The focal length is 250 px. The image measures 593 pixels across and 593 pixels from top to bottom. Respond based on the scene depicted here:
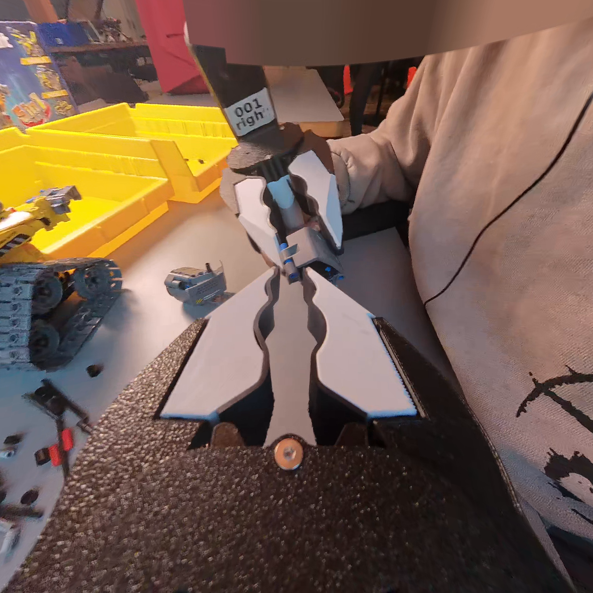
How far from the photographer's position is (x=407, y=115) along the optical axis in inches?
11.50

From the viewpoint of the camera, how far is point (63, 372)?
8.81 inches

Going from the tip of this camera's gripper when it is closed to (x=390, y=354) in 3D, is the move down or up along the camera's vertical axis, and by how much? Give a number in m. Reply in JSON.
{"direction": "down", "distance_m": 0.033}

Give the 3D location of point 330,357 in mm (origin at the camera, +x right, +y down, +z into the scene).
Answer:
(11, 20, 80)

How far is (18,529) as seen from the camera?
149mm

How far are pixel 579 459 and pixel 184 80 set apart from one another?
115.0cm

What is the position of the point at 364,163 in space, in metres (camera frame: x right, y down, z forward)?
(0.085, -0.165, 0.310)

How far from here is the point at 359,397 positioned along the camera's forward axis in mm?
68

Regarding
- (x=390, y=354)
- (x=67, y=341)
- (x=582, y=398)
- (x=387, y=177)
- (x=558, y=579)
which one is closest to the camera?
(x=558, y=579)

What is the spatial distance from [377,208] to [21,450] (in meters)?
0.436

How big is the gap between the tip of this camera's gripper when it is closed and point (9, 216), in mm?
249

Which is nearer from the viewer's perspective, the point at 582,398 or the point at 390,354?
the point at 390,354

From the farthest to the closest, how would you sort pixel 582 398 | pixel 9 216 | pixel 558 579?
pixel 9 216 > pixel 582 398 > pixel 558 579

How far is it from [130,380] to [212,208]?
12.14 inches

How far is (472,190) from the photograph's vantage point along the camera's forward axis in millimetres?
192

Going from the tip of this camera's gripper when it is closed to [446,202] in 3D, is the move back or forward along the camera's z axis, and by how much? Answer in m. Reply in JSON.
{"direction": "forward", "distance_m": 0.063}

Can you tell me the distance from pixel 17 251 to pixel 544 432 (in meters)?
0.413

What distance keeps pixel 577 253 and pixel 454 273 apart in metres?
0.078

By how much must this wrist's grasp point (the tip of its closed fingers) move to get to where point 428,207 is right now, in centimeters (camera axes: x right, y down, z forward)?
(12.5, -7.0, 8.3)

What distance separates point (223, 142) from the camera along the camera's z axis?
0.529 meters

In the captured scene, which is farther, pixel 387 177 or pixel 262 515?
pixel 387 177

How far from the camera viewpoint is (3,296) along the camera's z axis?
0.192 m

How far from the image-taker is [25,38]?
42.8 cm

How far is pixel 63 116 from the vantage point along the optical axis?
0.501 meters

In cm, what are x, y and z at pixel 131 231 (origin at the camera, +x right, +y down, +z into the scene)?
(-24.1, -9.4, 36.2)

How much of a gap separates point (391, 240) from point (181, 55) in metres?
0.913

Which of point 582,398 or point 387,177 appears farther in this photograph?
point 387,177
